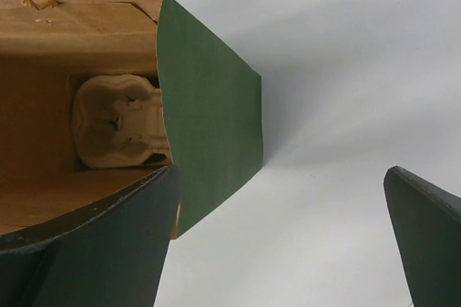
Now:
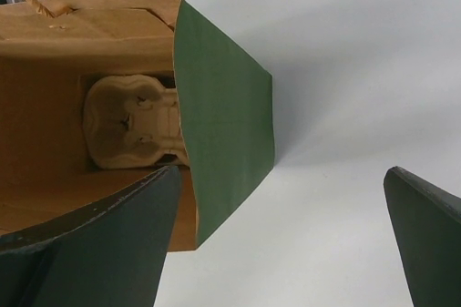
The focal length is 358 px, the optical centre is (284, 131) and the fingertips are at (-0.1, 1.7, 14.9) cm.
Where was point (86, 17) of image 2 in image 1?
[72, 11]
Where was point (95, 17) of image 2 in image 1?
[81, 11]
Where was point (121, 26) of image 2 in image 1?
[107, 21]
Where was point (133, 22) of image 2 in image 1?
[119, 16]
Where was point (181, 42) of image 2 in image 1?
[165, 37]
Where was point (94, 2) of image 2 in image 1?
out of view
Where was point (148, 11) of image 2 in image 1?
[132, 5]
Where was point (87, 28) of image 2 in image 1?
[73, 23]
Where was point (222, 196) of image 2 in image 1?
[206, 192]
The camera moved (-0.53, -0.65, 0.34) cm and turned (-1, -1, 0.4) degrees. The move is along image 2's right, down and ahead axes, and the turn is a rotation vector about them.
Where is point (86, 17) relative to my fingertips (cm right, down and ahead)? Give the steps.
Same point in image 1: (72, 11)
Lens distortion: small
Without the rotation = (72, 11) rotated by (1, 1, -0.4) degrees = (78, 7)
Parallax in y = 7 - 17 = -10 px
Pixels from centre = 7 - 131 = -124 px
Depth = (focal length * move down - pixels from centre * move ahead) / parallax = (358 * (-0.65) - (-124) * 0.34) / (-10) = (-232.7 - (-42.16)) / (-10) = -190.54 / (-10) = 19.1 cm
Right of the camera: about -10.8 cm
Down from the camera: about -6.2 cm
From the fingertips = (right, down, depth) - fingertips = (-10.8, -6.2, 19.1) - (-0.1, 1.7, 14.9) = (-10.7, -7.9, 4.2) cm
Between the fingers? no
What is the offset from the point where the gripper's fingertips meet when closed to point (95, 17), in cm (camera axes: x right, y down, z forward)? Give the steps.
Same point in image 1: (81, 11)
Lens distortion: small
Without the rotation = (81, 11) rotated by (1, 1, -0.4) degrees = (87, 7)
Parallax in y = 7 - 17 = -10 px
Pixels from centre = 7 - 131 = -124 px
Depth = (focal length * move down - pixels from centre * move ahead) / parallax = (358 * (-0.65) - (-124) * 0.34) / (-10) = (-232.7 - (-42.16)) / (-10) = -190.54 / (-10) = 19.1 cm
Right of the camera: about -10.3 cm
Down from the camera: about -6.2 cm
From the fingertips = (right, down, depth) - fingertips = (-10.3, -6.2, 19.1) - (-0.1, 1.7, 14.9) = (-10.2, -7.9, 4.2) cm
Between the fingers? no
